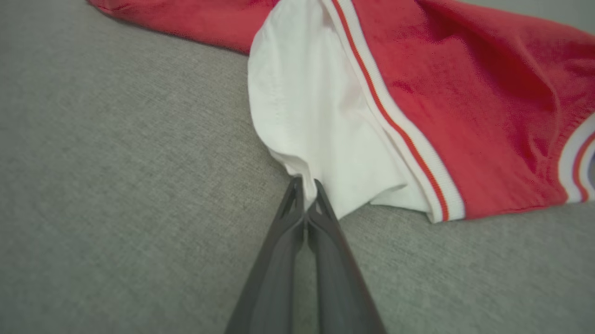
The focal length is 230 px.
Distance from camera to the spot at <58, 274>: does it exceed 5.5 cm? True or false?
True
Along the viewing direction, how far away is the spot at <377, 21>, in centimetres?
Approximately 14.1 cm
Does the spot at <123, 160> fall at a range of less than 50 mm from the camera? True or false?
False
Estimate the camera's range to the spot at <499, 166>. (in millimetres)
Approximately 120 mm
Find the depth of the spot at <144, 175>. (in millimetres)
Approximately 106 mm
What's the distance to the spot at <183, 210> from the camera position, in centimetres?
Approximately 9.9 cm
